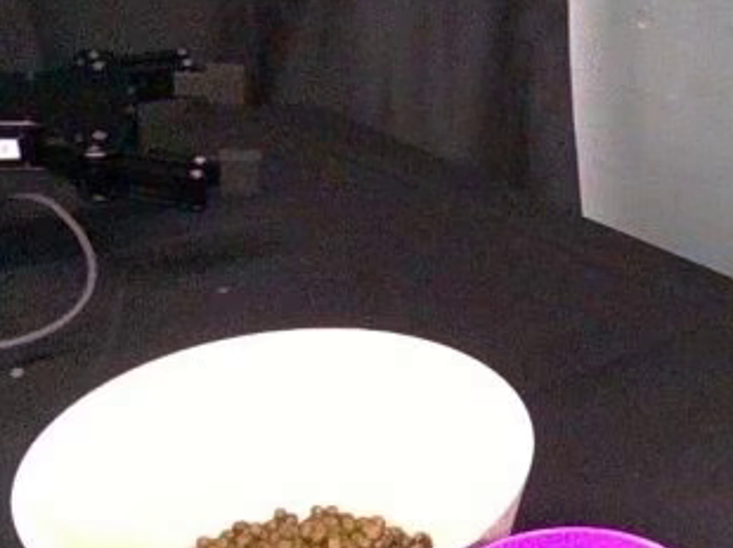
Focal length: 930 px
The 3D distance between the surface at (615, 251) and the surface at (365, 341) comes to 28 cm.
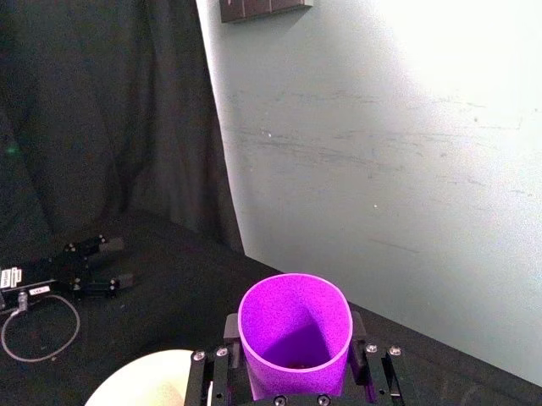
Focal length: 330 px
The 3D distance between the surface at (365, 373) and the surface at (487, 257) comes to 64 cm.
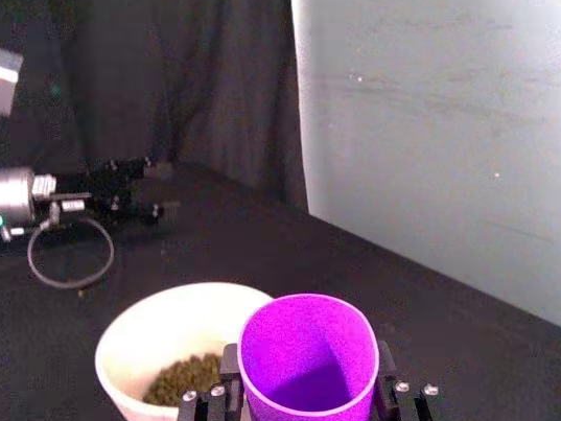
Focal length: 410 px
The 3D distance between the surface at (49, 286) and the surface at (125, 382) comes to 26 cm.
